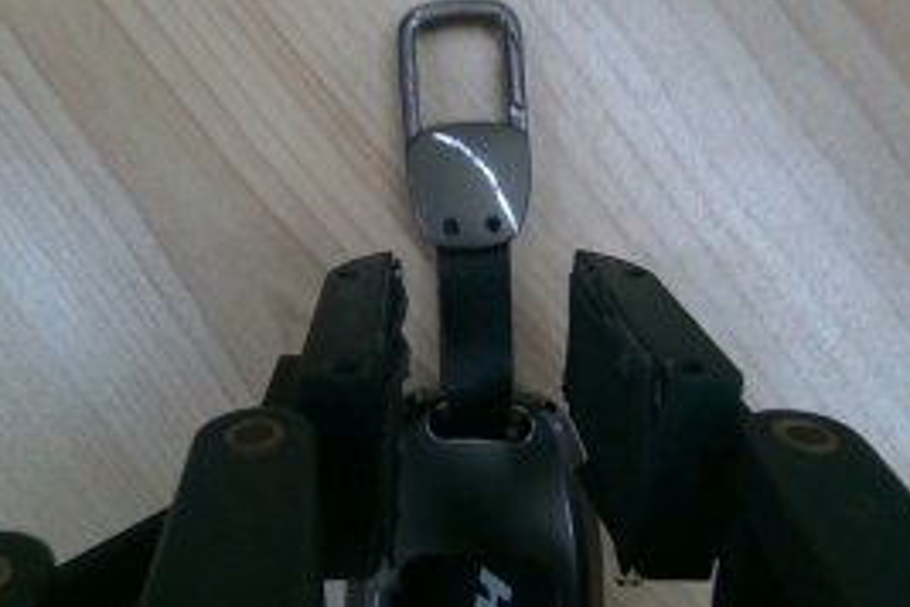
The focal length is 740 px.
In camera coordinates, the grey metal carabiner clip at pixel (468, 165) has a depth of 12.2 centimeters.
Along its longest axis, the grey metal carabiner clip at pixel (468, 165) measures 4.3 centimeters.
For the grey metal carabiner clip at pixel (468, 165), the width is 2.1 centimeters.
